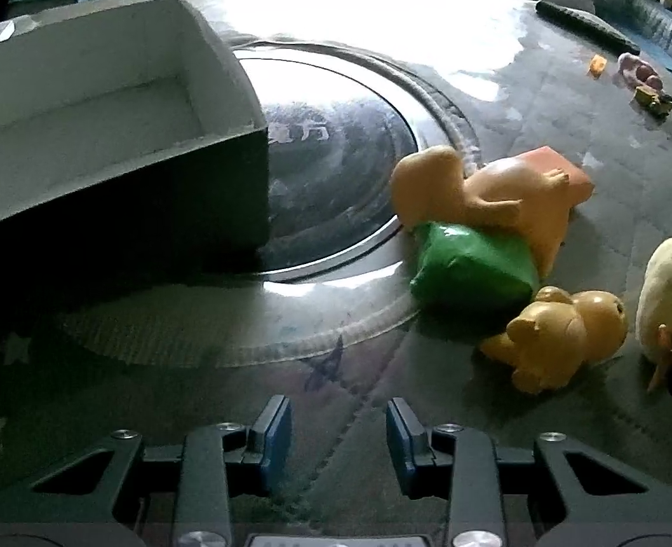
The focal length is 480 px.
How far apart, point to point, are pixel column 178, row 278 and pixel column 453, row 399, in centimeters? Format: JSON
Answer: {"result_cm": 13.6}
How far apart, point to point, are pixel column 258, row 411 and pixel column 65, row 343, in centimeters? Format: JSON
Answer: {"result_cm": 9.4}
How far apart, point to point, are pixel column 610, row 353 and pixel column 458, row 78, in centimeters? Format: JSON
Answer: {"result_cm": 27.4}
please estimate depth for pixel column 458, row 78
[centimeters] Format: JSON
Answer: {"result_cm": 37.1}
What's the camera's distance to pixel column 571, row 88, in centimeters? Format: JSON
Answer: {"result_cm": 39.9}
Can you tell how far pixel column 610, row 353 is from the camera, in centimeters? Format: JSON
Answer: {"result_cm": 18.8}
